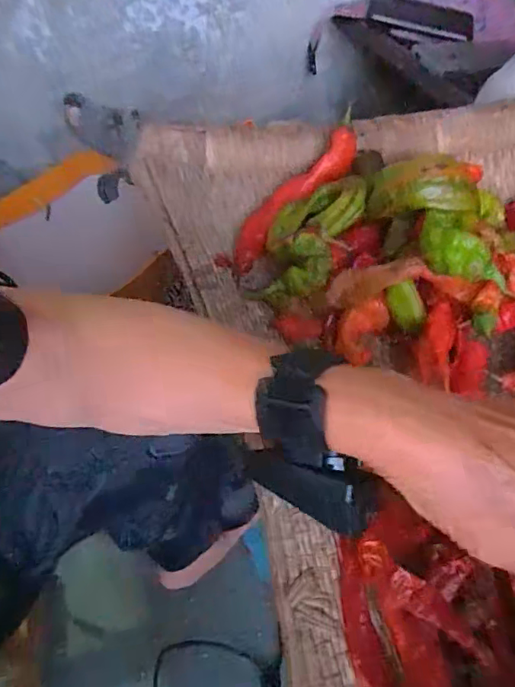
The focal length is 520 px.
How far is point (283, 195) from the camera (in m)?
0.429
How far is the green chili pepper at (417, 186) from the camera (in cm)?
35.1
